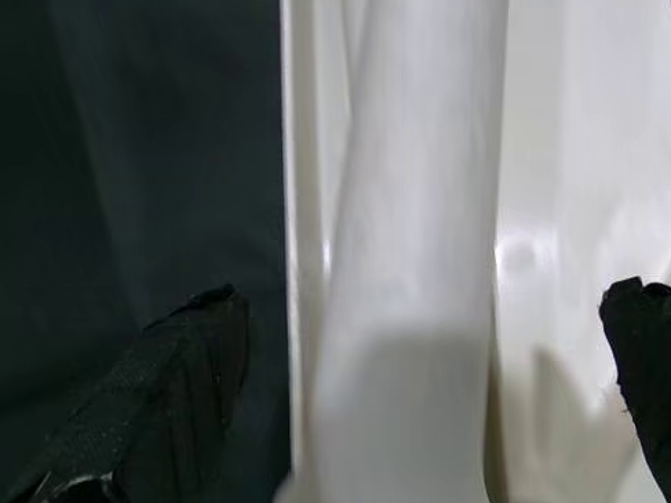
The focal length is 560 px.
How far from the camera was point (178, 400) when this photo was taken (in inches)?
2.96

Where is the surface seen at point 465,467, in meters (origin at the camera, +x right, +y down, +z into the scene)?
(0.024, 0.041, 0.104)

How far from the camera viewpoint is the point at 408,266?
0.373 feet

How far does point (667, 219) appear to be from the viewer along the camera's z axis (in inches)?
6.38

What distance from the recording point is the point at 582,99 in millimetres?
172

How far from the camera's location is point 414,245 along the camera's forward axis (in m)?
0.11

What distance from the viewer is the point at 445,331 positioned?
0.11 metres

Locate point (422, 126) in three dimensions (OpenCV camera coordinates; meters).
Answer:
(0.019, -0.027, 0.118)

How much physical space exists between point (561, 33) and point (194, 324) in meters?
0.15

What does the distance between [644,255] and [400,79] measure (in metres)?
0.10

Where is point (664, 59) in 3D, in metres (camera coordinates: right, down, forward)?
(0.104, -0.060, 0.167)

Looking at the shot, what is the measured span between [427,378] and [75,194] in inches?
7.68

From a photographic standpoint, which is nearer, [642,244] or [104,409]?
[104,409]

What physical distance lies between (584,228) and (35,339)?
216mm

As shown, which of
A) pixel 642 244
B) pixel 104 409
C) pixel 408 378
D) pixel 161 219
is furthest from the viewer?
pixel 161 219

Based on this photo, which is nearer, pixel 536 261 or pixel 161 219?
pixel 536 261

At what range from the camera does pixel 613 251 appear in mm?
164

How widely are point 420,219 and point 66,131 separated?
196 mm

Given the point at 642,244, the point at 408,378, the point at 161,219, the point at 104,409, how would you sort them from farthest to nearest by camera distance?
the point at 161,219 → the point at 642,244 → the point at 408,378 → the point at 104,409

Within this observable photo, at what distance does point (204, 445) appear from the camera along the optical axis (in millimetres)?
83

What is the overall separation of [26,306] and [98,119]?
0.08 metres

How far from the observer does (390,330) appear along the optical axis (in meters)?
0.11

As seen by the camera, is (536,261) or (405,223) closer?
(405,223)
